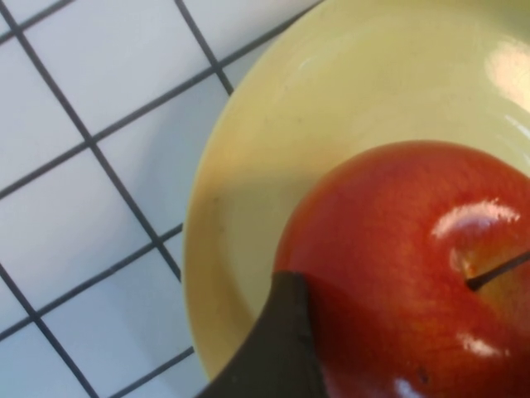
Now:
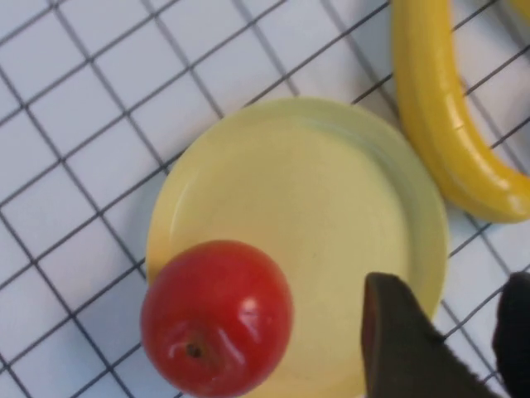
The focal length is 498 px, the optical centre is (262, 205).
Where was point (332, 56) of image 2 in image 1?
out of view
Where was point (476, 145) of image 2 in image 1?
out of view
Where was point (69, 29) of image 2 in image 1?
out of view
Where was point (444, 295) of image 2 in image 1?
out of view
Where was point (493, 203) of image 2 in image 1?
out of view
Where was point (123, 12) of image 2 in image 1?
out of view
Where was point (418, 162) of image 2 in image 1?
out of view
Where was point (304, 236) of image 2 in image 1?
hidden
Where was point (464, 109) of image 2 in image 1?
out of view
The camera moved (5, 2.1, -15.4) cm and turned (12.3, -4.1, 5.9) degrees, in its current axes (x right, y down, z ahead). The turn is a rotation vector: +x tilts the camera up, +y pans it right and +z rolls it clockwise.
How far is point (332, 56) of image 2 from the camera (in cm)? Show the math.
Same point in image 1: out of view, so can't triangulate
Depth by eye ≈ 34.9 cm
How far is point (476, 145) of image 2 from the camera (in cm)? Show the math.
Same point in image 1: out of view, so can't triangulate
Depth by eye ≈ 30.3 cm
